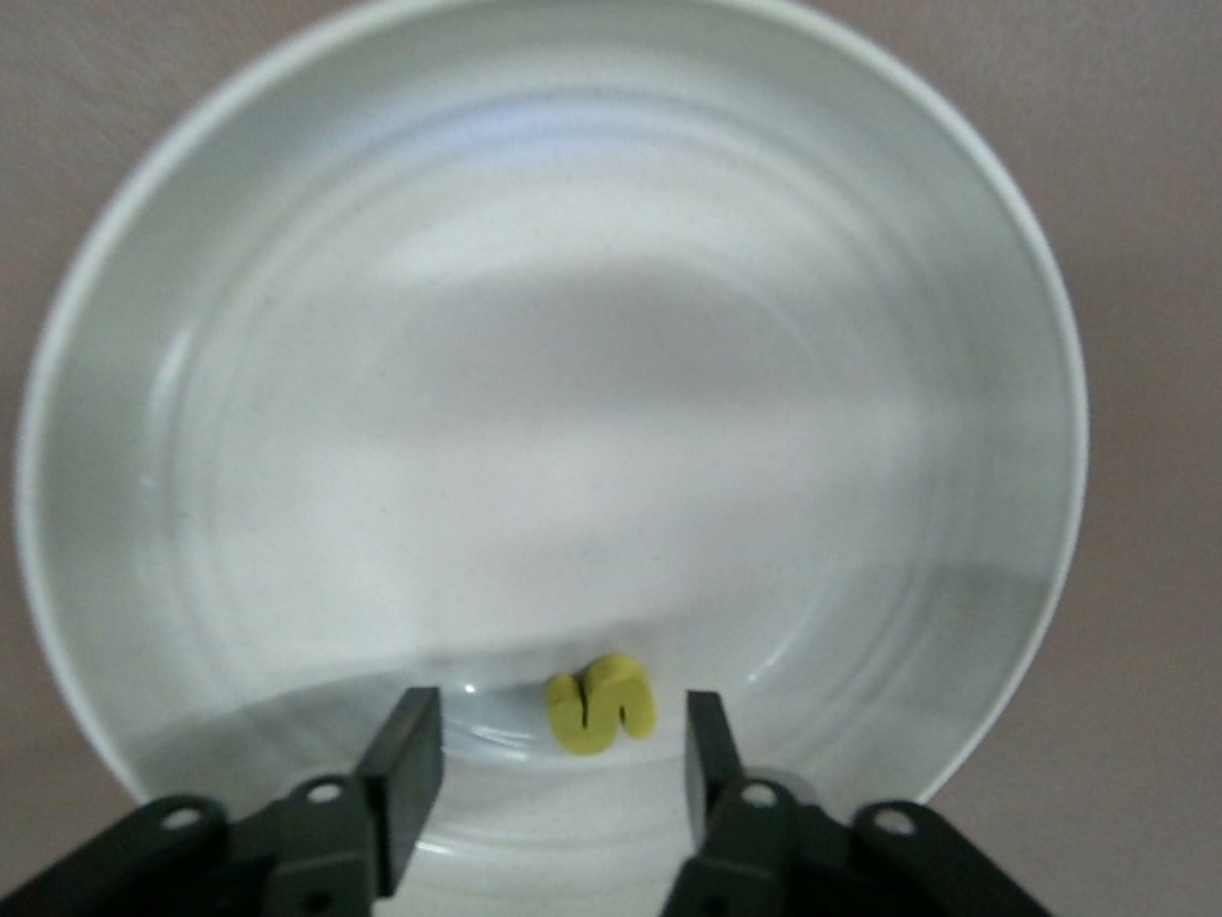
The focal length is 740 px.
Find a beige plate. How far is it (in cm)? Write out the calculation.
Pixel: (231, 247)
Opposite edges: (18, 458), (1087, 458)
Apparent size = 1087 - 18 = 1069 px
Real size ≈ 19.4 cm
Distance = focal length · real size / apparent size = 740 · 19.4 / 1069 = 13.4 cm
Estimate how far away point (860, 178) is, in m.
0.138
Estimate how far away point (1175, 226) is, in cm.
16.9
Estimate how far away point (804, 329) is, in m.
0.154
